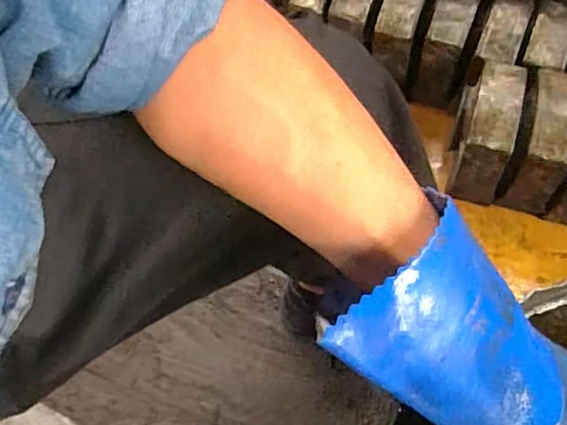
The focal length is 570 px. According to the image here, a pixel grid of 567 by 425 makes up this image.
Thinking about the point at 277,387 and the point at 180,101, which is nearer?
the point at 180,101

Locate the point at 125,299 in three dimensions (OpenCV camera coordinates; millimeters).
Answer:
(-109, 60, 414)

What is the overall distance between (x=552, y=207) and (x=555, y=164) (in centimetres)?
12.3

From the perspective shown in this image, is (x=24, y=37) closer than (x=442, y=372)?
Yes

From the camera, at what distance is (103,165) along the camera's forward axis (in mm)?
364

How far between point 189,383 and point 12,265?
23.53 inches

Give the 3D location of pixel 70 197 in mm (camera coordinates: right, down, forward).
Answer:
(-137, -10, 381)

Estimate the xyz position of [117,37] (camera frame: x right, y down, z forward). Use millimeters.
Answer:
(-73, -78, 254)

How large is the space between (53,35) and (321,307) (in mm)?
660

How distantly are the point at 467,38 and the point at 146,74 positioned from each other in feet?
2.401

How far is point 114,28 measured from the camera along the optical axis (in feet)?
0.826

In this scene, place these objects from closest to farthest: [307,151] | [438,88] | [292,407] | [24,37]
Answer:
[24,37] → [307,151] → [292,407] → [438,88]

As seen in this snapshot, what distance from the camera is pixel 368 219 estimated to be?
0.283 m

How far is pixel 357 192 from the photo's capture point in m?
0.287

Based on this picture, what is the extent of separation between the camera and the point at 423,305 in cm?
26.3

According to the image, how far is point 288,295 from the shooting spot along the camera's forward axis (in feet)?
2.796

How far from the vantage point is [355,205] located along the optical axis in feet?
0.933

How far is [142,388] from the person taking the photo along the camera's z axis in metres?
0.807

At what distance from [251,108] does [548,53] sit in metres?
0.717

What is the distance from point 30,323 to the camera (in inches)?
16.63

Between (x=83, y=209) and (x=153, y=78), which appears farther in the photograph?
(x=83, y=209)

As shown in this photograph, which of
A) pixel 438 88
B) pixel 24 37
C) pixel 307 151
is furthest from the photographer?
pixel 438 88

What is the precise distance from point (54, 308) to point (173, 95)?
20.5 cm
